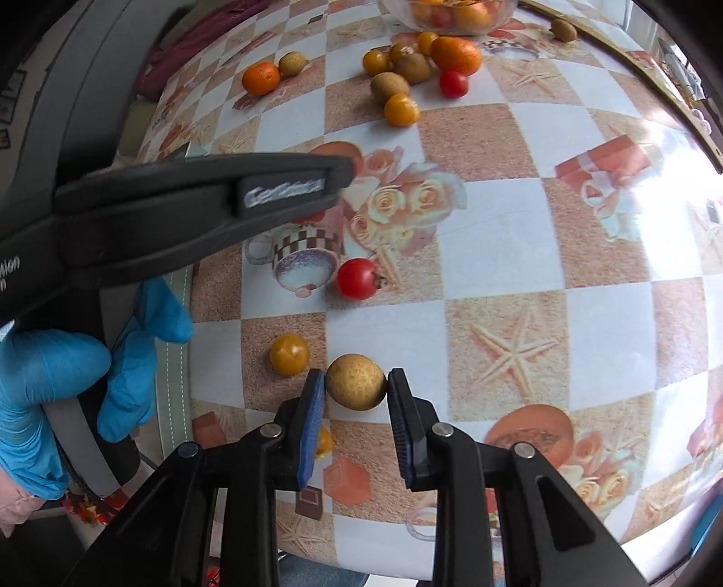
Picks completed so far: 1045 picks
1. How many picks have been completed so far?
1045 picks have been completed so far.
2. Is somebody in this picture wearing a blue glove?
Yes, a blue glove.
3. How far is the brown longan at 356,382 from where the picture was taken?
About 11.2 centimeters
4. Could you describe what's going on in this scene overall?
A black two-fingered gripper is holding a small round tan fruit above a table with a checkered cloth printed with starfish, roses and cups. Small red, orange and brown fruits are scattered on the cloth, with a clear bowl of more at the far end. A blue-gloved hand is visible on the left.
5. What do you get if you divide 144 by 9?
16
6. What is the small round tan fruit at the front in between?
It is between the two black fingers of the gripper.
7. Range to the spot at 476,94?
About 13.4 centimeters
